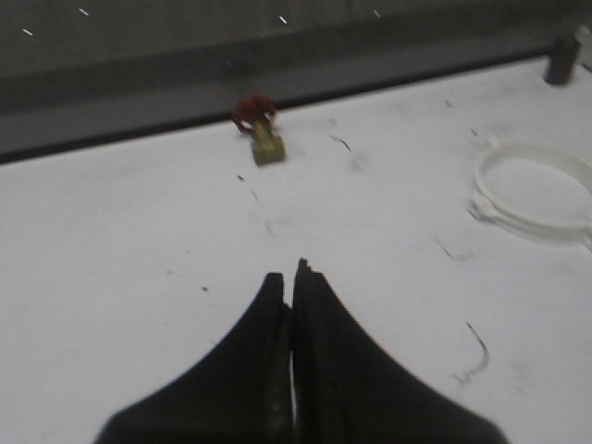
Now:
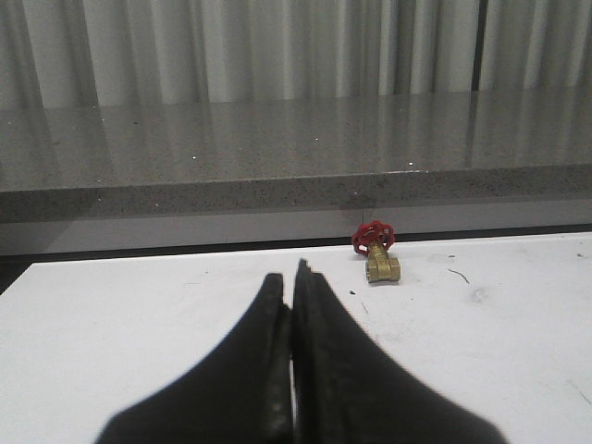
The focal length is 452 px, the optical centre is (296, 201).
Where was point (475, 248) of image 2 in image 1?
[355, 107]
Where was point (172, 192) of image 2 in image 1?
[8, 90]
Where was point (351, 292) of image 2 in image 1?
[240, 177]
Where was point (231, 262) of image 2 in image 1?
[104, 159]
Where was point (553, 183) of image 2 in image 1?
[425, 30]
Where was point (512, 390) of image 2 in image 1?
[387, 253]
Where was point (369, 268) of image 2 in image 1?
[255, 150]
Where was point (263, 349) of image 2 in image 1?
on the gripper
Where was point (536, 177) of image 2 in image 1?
[409, 25]
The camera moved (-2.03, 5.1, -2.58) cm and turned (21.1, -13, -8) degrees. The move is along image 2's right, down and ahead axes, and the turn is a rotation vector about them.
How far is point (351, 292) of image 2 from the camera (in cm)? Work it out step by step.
Match in image 1: (240, 177)
Lens distortion: small
Corrected for the turn = (240, 177) rotated by (-21.1, 13, 8) degrees = (336, 348)
Shift in y = 348 - 292 = 56 px
Pixels from centre = 348 - 201 = 147 px
Depth = (focal length · move down - pixels from centre · move ahead) / shift = (452 · 5.1 - 147 · (-2.58)) / 56 = (2305.2 - (-379.26)) / 56 = 2684.46 / 56 = 47.9 cm
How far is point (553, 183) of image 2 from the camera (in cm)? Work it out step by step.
Match in image 1: (425, 30)
Lens distortion: small
Corrected for the turn = (425, 30) rotated by (-21.1, 13, 8) degrees = (546, 224)
Shift in y = 224 - 183 = 41 px
Pixels from centre = 224 - 201 = 23 px
Depth = (focal length · move down - pixels from centre · move ahead) / shift = (452 · 5.1 - 23 · (-2.58)) / 41 = (2305.2 - (-59.34)) / 41 = 2364.54 / 41 = 57.7 cm
